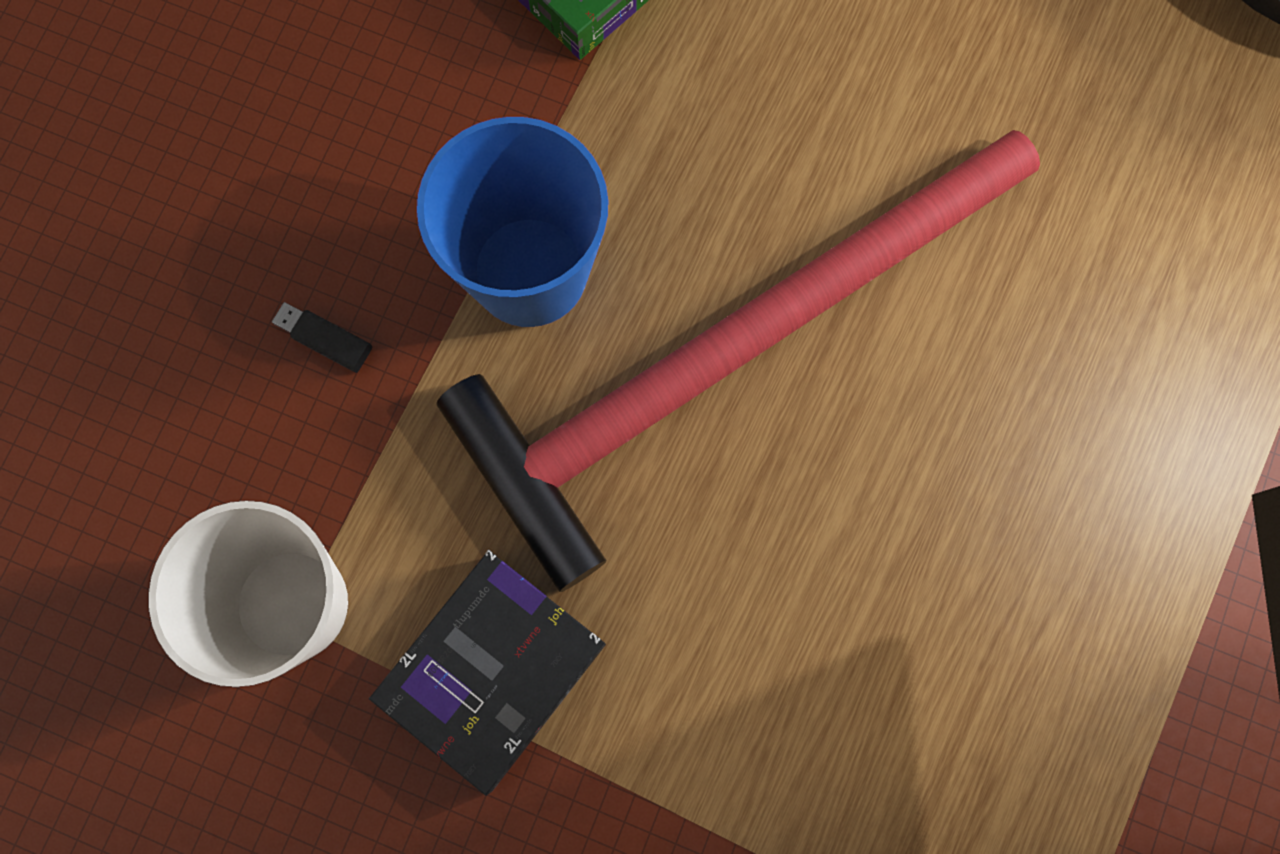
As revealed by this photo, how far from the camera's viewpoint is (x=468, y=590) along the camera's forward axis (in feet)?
1.88

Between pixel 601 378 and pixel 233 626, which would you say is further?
pixel 601 378

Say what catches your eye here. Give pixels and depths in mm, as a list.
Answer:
- box (487,673): 566 mm
- plug (323,337): 617 mm

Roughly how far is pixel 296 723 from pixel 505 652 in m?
0.11

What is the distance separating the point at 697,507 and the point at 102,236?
0.34m

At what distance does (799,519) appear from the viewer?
60.9 cm

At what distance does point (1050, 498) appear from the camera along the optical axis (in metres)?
0.61

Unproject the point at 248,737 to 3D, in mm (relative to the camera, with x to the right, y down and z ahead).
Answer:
(-186, 147, 587)

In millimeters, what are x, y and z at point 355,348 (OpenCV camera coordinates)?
(-142, -39, 616)

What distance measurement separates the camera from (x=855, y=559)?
1.984 feet

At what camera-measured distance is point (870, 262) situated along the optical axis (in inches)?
24.06

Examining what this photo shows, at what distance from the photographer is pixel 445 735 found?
0.56 meters

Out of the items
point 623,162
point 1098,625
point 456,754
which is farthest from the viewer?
point 623,162

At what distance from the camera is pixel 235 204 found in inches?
25.27

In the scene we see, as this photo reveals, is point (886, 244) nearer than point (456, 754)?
No

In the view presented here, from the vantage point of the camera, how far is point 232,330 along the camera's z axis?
0.63 metres

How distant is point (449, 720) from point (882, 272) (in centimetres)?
30.2

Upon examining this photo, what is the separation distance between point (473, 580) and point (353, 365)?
12.7cm
